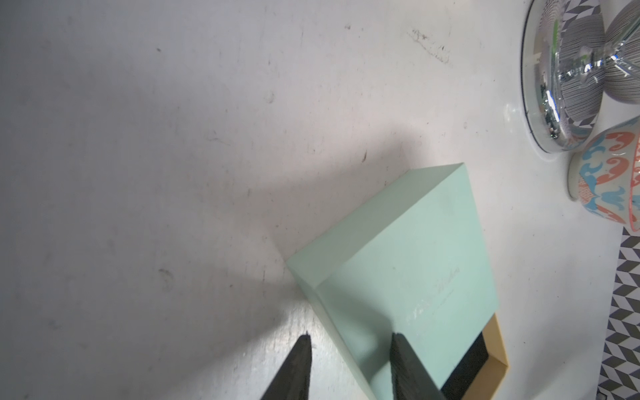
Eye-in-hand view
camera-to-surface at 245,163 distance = 9.6 centimeters
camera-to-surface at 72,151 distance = 7.1 centimeters
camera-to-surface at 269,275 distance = 10.3 centimeters
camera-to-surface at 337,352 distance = 12.4 centimeters
